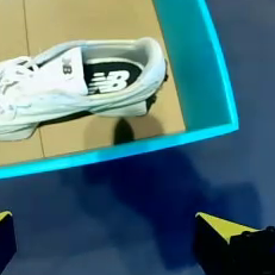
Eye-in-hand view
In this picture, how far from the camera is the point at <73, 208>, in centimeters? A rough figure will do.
34 cm
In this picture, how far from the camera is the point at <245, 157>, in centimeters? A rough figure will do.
39 cm
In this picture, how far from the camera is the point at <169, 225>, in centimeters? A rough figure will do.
37 cm
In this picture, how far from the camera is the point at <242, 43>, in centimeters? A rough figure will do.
40 cm
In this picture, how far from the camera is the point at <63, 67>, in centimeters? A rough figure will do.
24 cm
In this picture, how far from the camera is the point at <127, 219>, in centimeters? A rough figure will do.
36 cm
